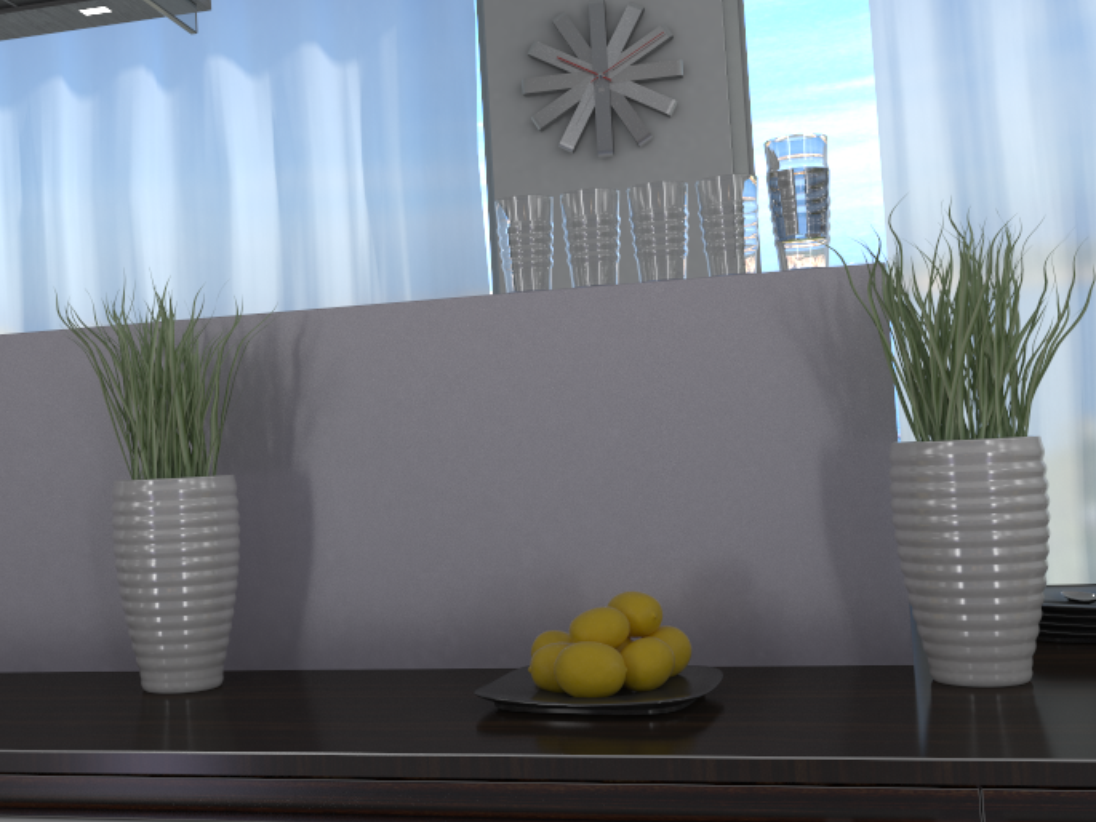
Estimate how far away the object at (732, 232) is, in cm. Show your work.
Opposite edges: (724, 174), (732, 273)
True size ≈ 11.8 cm
Size in the image = √((732 - 724)² + (273 - 174)²) = 99 px
Focal length ≈ 1420 px
Depth = focal length · true size / size in the image = 1420 · 11.8 / 99 = 169.3 cm
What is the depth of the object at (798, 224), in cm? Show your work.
Opposite edges: (797, 168), (805, 267)
True size ≈ 11.6 cm
Size in the image = √((805 - 797)² + (267 - 168)²) = 99 px
Depth = focal length · true size / size in the image = 1420 · 11.6 / 99 = 166.4 cm
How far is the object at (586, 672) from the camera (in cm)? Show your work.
Opposite edges: (554, 669), (626, 669)
True size ≈ 7.1 cm
Size in the image = 626 - 554 = 72 px
Depth = focal length · true size / size in the image = 1420 · 7.1 / 72 = 140.0 cm
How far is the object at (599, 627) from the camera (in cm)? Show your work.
Opposite edges: (569, 628), (629, 628)
True size ≈ 6.1 cm
Size in the image = 629 - 569 = 60 px
Depth = focal length · true size / size in the image = 1420 · 6.1 / 60 = 144.4 cm
